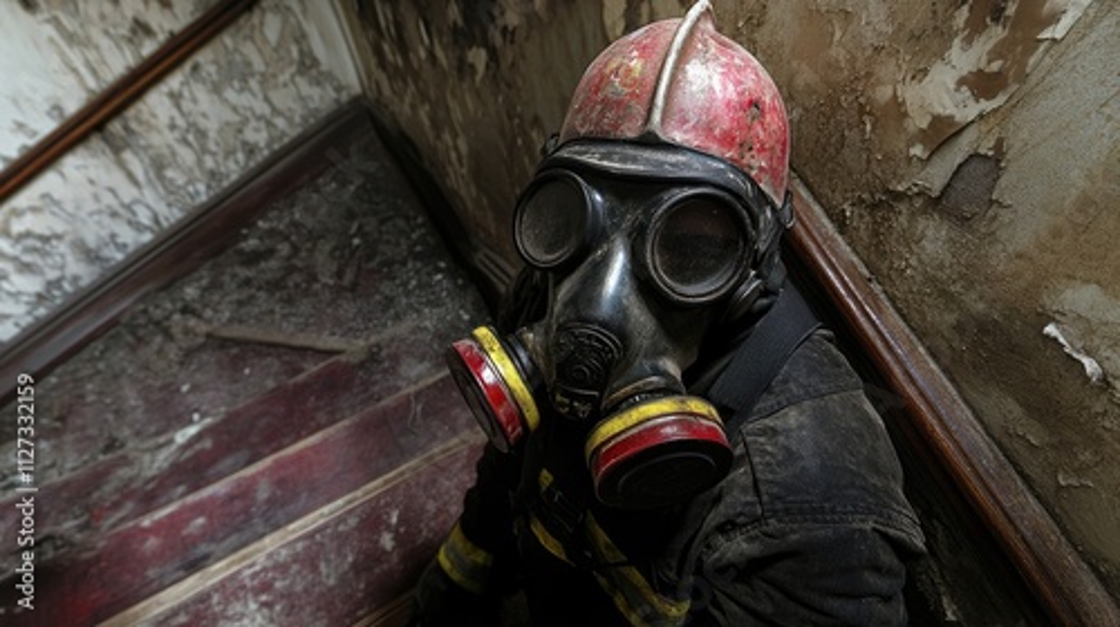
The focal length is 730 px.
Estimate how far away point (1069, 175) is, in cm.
47.8
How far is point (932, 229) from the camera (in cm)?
57.9
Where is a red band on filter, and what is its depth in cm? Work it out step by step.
Position in the image: (657, 453)
Edge pixels: (592, 473), (724, 435)
Size in the image = √((724 − 592)² + (473 − 435)²) = 137 px
Real size ≈ 9.1 cm
Depth = focal length × real size ÷ size in the image = 730 × 9.1 ÷ 137 = 48.5 cm
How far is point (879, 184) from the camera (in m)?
0.614
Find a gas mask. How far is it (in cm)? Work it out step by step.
Position in the image: (623, 312)
Edge pixels: (596, 496), (664, 146)
Size in the image = √((664 − 596)² + (496 − 146)²) = 357 px
Real size ≈ 25.0 cm
Depth = focal length × real size ÷ size in the image = 730 × 25.0 ÷ 357 = 51.1 cm
